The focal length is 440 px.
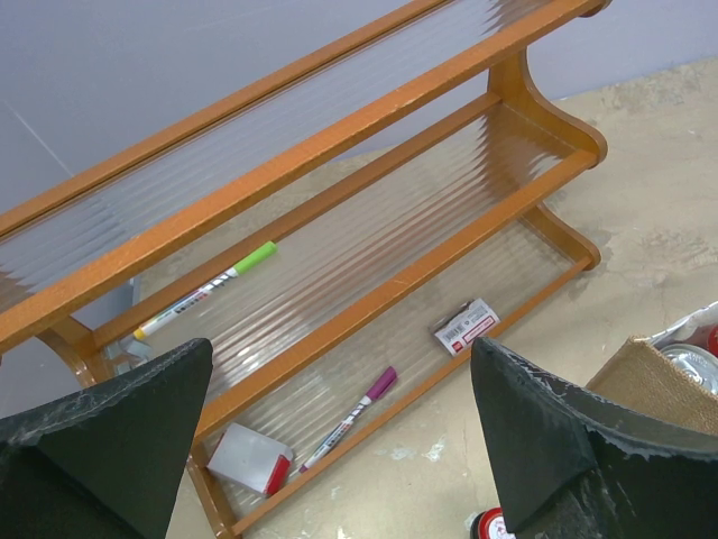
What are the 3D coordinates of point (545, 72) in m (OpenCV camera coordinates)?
(0.276, -0.306, 0.660)

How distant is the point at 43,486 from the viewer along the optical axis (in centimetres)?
7.0

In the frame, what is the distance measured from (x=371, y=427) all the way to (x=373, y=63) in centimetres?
32.8

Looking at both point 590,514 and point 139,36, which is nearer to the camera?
point 590,514

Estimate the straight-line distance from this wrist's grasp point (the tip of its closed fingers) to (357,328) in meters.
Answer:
0.204

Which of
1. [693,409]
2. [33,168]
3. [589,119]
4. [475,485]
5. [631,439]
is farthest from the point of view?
[589,119]

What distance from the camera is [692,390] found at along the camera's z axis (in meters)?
0.292

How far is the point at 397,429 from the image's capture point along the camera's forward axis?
455 mm

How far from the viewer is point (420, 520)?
1.335 feet

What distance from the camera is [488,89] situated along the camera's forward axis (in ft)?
1.581

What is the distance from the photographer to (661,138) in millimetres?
620

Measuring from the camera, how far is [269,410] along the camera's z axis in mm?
484

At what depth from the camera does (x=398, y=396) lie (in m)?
0.471

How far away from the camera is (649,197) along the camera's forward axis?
56.9 centimetres

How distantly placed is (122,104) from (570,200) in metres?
0.595

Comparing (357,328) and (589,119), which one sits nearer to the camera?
(357,328)

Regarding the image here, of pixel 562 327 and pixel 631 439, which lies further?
pixel 562 327

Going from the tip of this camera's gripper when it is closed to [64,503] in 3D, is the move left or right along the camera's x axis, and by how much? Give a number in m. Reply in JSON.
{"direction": "left", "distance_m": 0.044}

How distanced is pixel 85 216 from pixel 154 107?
34.7 cm

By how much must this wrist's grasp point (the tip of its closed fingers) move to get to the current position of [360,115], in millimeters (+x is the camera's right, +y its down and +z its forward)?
(6, -127, 133)

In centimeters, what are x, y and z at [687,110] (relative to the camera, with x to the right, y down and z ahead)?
(48.0, -24.2, 64.3)

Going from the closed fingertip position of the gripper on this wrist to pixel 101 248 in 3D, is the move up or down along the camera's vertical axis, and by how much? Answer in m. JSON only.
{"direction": "up", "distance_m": 0.039}

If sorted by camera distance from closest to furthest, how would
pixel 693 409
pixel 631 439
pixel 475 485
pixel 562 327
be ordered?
pixel 631 439
pixel 693 409
pixel 475 485
pixel 562 327

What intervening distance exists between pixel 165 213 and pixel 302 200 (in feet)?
1.284

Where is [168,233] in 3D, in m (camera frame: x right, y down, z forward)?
(-0.112, -0.023, 0.248)

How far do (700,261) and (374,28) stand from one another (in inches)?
18.12

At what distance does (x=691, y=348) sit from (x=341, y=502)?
0.337m
